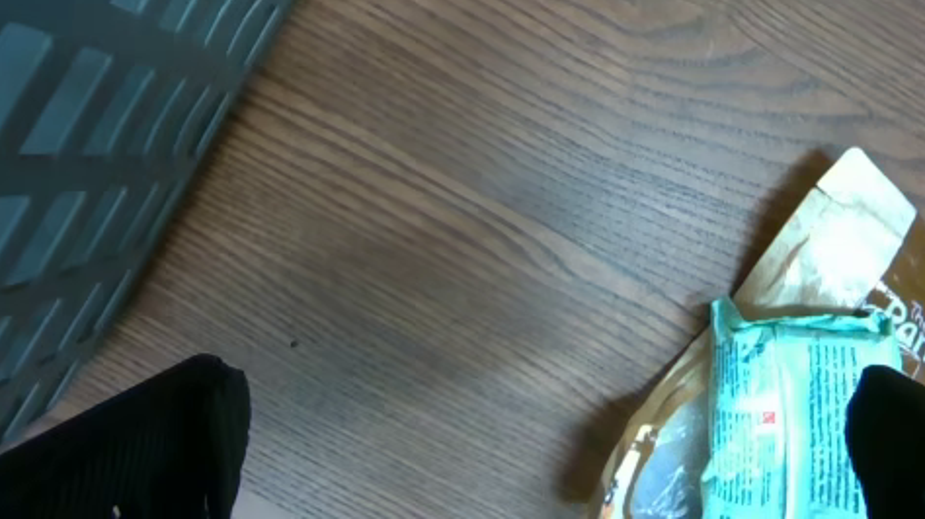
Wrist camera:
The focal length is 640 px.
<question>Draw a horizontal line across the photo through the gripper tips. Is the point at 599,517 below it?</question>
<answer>yes</answer>
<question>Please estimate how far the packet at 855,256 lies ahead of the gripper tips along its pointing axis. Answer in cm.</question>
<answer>15</answer>
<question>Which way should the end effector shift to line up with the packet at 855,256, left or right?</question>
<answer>right</answer>
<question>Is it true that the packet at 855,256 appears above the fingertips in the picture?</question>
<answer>yes</answer>
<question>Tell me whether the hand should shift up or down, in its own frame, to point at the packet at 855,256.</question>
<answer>down</answer>
